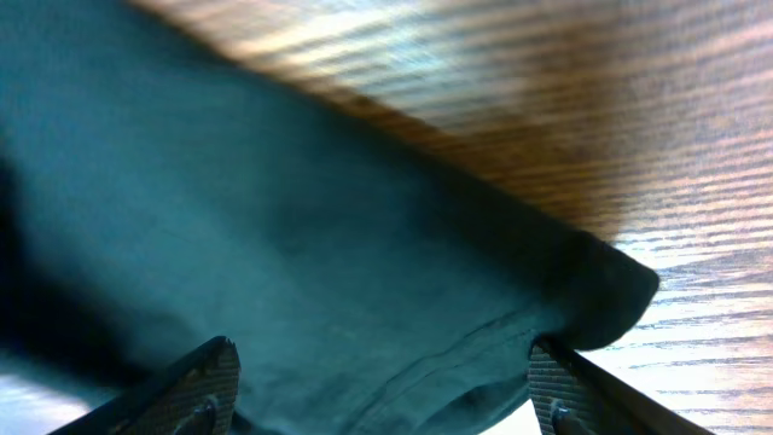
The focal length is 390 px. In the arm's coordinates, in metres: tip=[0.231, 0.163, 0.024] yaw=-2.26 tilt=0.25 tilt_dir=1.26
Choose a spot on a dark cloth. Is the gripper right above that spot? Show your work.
Dark cloth: at (226, 215)
Going straight down, the gripper lands at: (408, 274)
Error right in the image ~ -0.060 m
Error up in the image ~ 0.014 m
Image right, in the arm's axes = (cos(yaw), sin(yaw)) = (cos(-2.26), sin(-2.26)) = (-0.636, -0.772)
Image up, in the arm's axes = (-sin(yaw), cos(yaw)) = (0.772, -0.636)
Move = error right * image right + error up * image up = -0.060 * (-0.636, -0.772) + 0.014 * (0.772, -0.636) = (0.049, 0.037) m
Goal = tip + move = (0.231, 0.163) + (0.049, 0.037) = (0.280, 0.200) m
Distance to move = sqrt(0.049**2 + 0.037**2) = 0.061 m
Lined up (within 0.02 m)? 0.061 >= 0.02, so no
